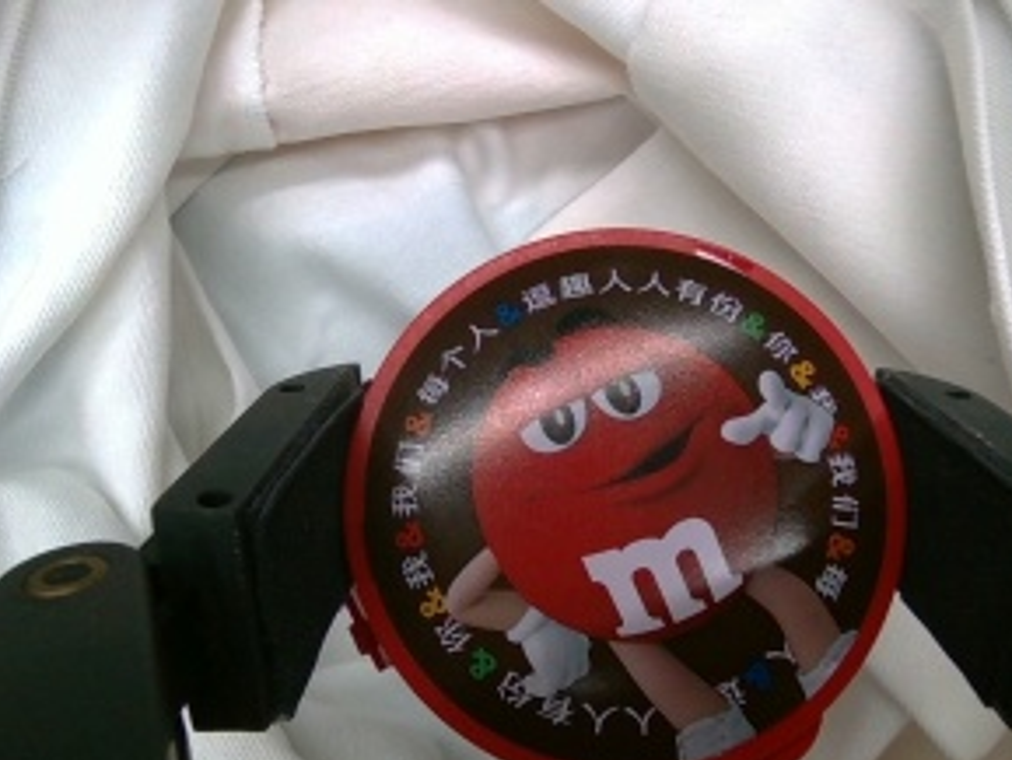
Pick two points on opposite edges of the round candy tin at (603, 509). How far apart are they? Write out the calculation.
True span ≈ 5.8 cm
Endpoints: (348, 509), (901, 509)
Span in the image = 901 − 348 = 553 px
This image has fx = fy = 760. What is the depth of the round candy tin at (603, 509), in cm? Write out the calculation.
Distance = focal length × true span / span in the image = 760 × 5.8 / 553 = 8.0 cm
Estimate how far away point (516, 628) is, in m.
0.076
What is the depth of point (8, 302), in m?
0.142
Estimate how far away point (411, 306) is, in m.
0.191
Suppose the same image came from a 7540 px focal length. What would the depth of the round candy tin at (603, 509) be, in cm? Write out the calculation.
Distance = focal length × true span / span in the image = 7540 × 5.8 / 553 = 79.1 cm
